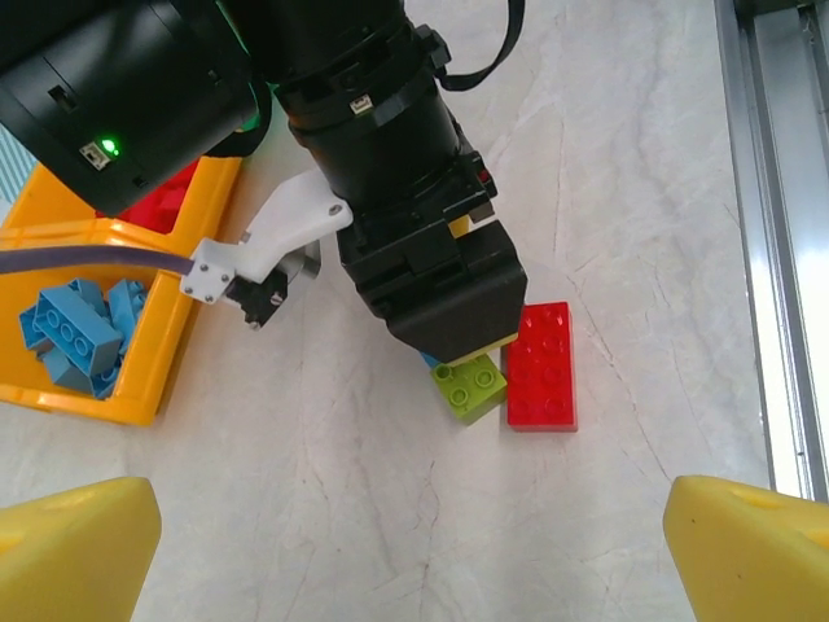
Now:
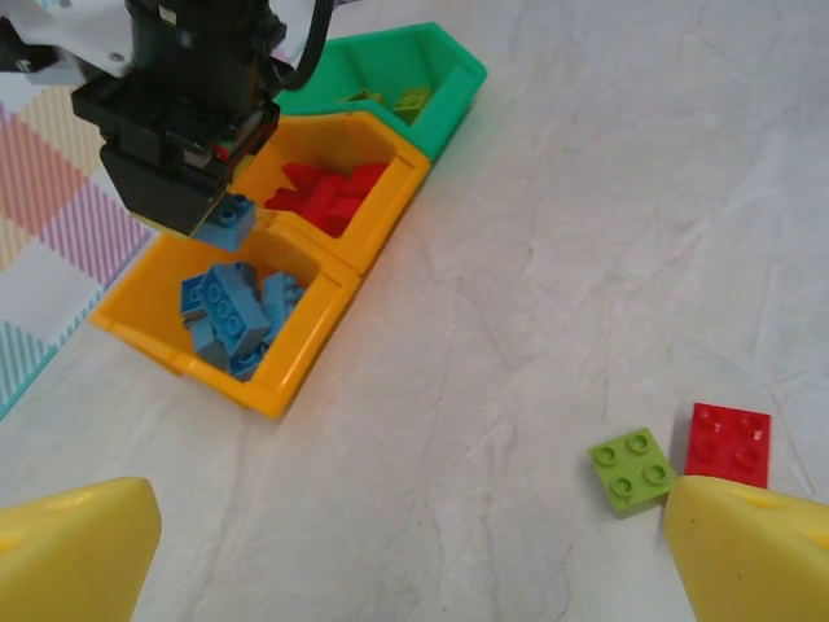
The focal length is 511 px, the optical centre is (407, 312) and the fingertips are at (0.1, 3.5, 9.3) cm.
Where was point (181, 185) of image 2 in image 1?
out of view
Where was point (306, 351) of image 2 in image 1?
[164, 352]
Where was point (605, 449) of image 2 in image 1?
[443, 368]
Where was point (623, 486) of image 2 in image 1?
[459, 396]
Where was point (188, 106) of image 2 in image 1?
out of view
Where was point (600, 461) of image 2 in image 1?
[440, 380]
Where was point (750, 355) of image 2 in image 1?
[553, 252]
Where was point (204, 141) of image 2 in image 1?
out of view
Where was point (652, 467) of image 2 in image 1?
[480, 373]
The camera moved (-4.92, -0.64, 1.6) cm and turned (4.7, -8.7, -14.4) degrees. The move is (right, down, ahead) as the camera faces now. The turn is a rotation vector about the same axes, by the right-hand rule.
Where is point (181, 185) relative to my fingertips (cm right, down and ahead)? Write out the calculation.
Same point in image 1: out of view, so can't triangulate
Depth ≈ 25.3 cm
Right of the camera = (x - centre x) * depth / focal length = (181 - 407) * 25.3 / 511 = -11.2 cm
Down from the camera = (y - centre y) * depth / focal length = (185 - 312) * 25.3 / 511 = -6.3 cm
Offset = (right, down, depth) - fingertips = (-11.2, -6.3, 25.3) - (0.1, 3.5, 9.3) = (-11.3, -9.8, 16.0) cm
Between the fingers? no
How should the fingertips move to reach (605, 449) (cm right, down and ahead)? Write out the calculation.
Same point in image 1: (443, 368)
Lens distortion: small
Without the rotation = (443, 368) rotated by (-4.7, 8.7, 14.4) degrees = (502, 430)
Parallax in x = 502 - 605 = -103 px
Pixels from centre = 502 - 407 = 95 px
Depth = (focal length * move right - pixels from centre * move ahead) / parallax = (511 * (-4.92) - 95 * 1.6) / (-103) = (-2514.12 - 152) / (-103) = -2666.12 / (-103) = 25.9 cm
Right of the camera = (x - centre x) * depth / focal length = (605 - 407) * 25.9 / 511 = 10.0 cm
Down from the camera = (y - centre y) * depth / focal length = (449 - 312) * 25.9 / 511 = 6.9 cm
Offset = (right, down, depth) - fingertips = (10.0, 6.9, 25.9) - (0.1, 3.5, 9.3) = (9.9, 3.4, 16.6) cm
Between the fingers? no
